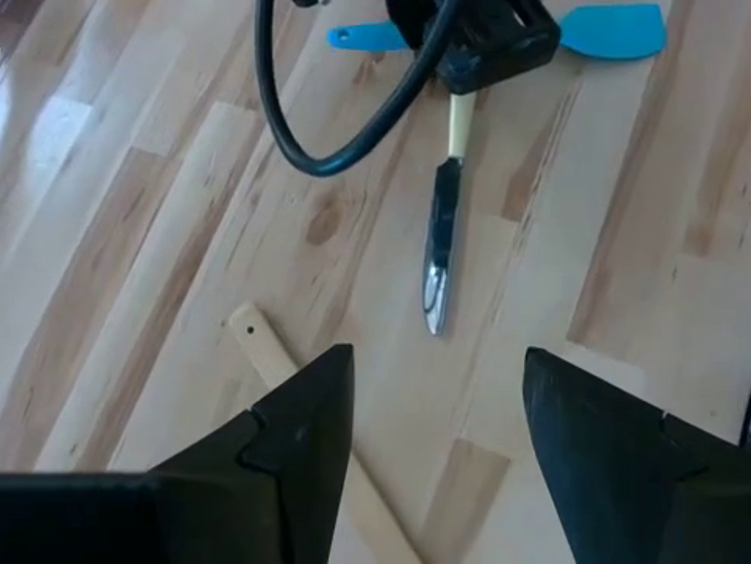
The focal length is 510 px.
[INFO] delta to the wooden handle at [373, 517] (gripper frame): left: 2 centimeters, then down: 15 centimeters, then forward: 12 centimeters
[INFO] sideways move to the small knife at [438, 260]: right: 2 centimeters
[INFO] gripper advance to level with the small knife at [438, 260]: 19 centimeters
